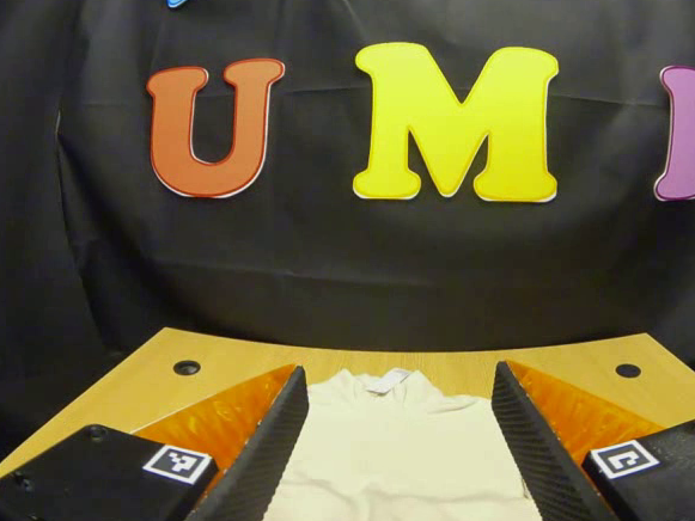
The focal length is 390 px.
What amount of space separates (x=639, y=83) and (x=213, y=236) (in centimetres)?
83.1

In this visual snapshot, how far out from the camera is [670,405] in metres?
0.41

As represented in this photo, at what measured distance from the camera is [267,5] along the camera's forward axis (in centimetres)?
54.9

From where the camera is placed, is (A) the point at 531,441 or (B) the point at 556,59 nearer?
(A) the point at 531,441

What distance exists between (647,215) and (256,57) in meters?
0.78

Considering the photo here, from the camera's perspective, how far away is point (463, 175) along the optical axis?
0.56 m

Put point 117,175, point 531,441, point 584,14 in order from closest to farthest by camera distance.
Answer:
point 531,441, point 584,14, point 117,175

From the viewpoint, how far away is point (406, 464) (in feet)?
1.41

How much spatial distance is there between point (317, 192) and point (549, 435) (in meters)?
0.57

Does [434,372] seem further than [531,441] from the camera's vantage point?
Yes

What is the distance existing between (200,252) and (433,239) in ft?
1.42

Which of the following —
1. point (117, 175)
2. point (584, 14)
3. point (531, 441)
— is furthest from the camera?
point (117, 175)

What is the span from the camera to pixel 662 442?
59 mm

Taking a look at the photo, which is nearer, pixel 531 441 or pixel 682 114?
pixel 531 441

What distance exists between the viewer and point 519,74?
487 millimetres

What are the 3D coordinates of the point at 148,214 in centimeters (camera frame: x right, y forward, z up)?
(-40.3, 69.4, 9.0)

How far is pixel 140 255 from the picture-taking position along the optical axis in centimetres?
72.6

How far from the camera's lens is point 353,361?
68.1cm

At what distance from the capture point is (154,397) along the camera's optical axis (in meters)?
0.54

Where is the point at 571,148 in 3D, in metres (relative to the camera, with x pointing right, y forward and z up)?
(0.352, 0.507, 0.195)

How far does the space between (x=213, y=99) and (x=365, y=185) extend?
34.2 cm

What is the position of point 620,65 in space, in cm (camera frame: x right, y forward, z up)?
(45.3, 44.2, 36.6)

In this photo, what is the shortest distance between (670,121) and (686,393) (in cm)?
54.9
